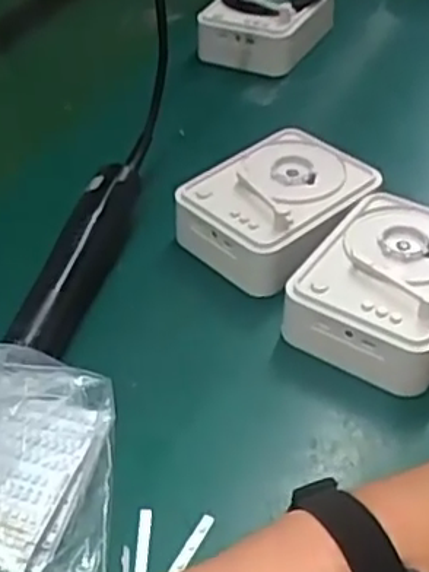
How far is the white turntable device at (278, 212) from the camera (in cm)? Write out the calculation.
Edges: (322, 140), (204, 263)
Physical span ≈ 12.4 cm
Span in pixels = √((322 − 204)² + (263 − 140)²) = 170 px
Focal length ≈ 820 px
Depth = focal length × physical span / span in pixels = 820 × 12.4 / 170 = 59.8 cm
